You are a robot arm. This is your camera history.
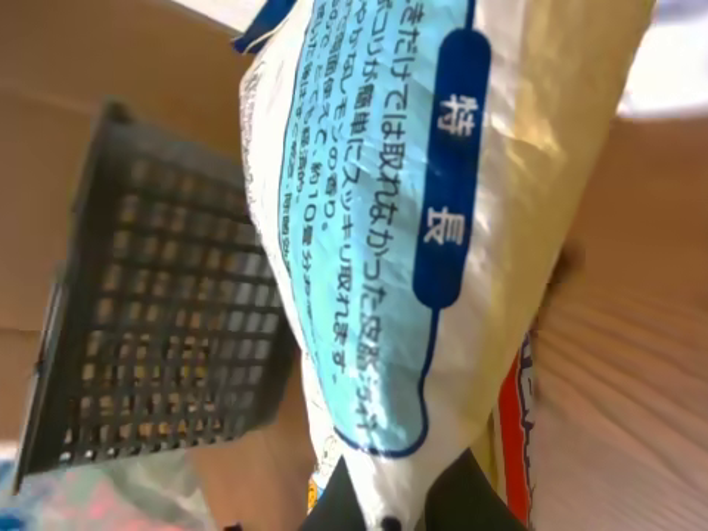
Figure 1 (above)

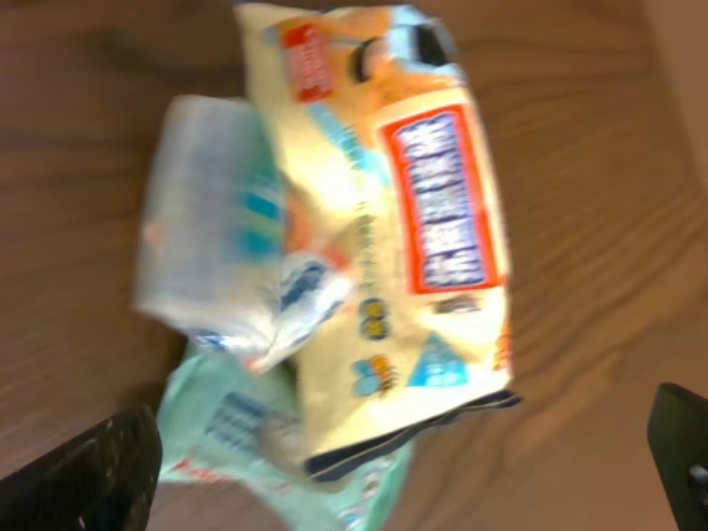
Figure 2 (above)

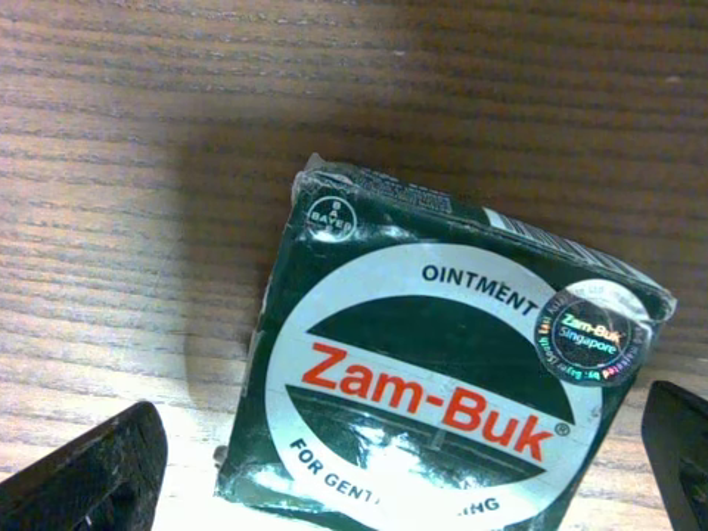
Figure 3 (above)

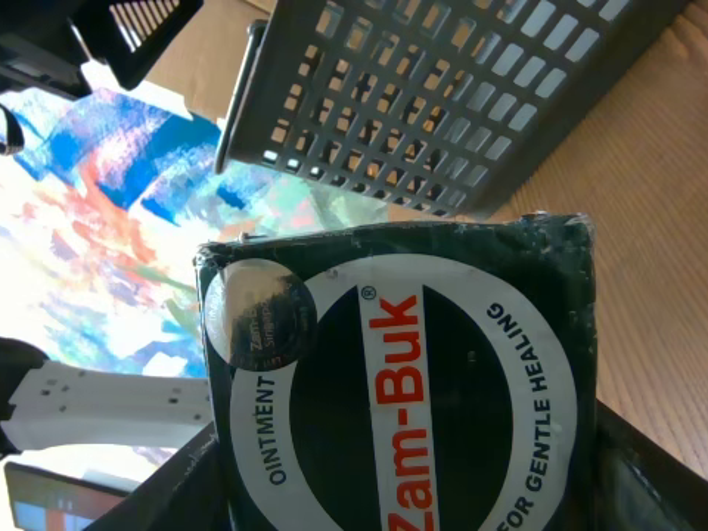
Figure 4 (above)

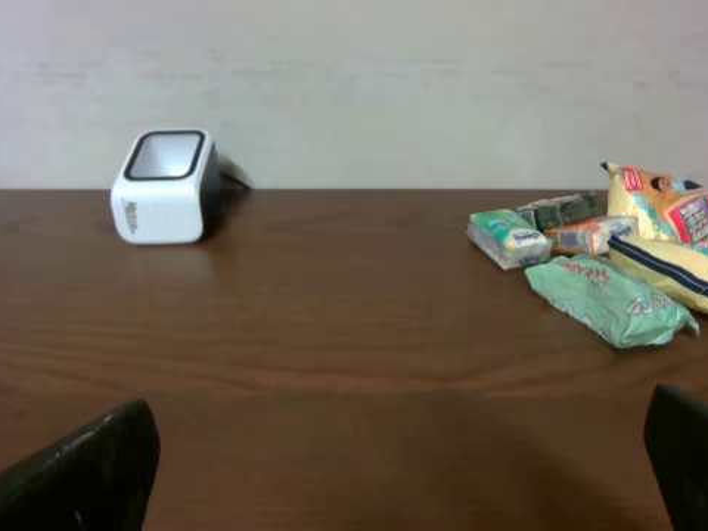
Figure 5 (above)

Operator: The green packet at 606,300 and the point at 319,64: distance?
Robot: 15.7 in
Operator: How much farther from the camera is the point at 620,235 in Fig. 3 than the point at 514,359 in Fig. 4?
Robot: 1.0 in
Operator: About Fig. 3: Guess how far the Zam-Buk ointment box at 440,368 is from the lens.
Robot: 3.3 in
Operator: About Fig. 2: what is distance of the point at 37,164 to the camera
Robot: 8.0 in
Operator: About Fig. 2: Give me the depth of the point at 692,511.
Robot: 3.0 in
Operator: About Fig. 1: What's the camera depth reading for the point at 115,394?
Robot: 21.0 in
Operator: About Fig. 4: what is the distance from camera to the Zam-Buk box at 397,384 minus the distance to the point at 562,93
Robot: -12.4 in
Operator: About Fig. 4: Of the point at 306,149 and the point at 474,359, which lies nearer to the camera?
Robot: The point at 474,359
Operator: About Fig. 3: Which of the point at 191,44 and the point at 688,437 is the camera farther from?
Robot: The point at 191,44
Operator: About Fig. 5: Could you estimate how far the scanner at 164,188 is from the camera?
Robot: 19.1 in
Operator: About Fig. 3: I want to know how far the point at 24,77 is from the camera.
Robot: 4.0 in
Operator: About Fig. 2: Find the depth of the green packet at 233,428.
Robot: 7.4 in
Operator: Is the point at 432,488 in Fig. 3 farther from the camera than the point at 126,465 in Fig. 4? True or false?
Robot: False
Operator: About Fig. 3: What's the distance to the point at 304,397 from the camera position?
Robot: 3.5 in
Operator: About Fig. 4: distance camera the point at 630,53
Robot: 14.2 in
